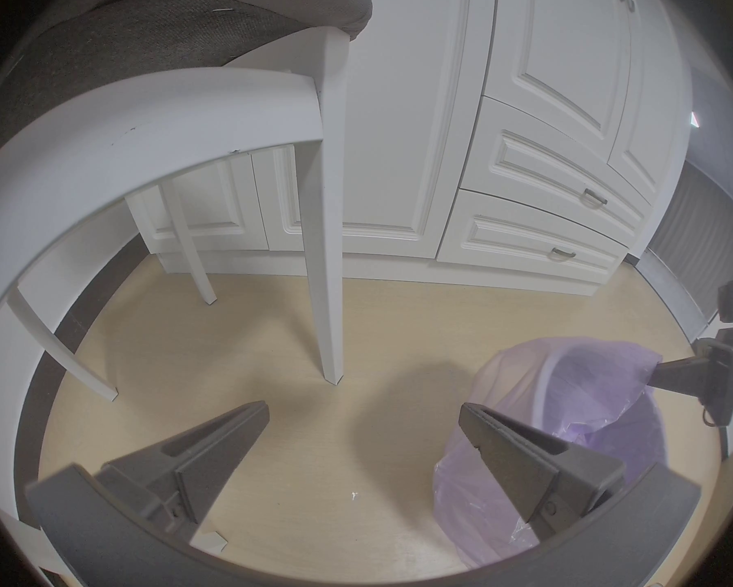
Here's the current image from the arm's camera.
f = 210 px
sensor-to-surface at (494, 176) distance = 0.36 meters
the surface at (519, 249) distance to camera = 0.48 meters
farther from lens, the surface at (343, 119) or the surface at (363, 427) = The surface at (363, 427)
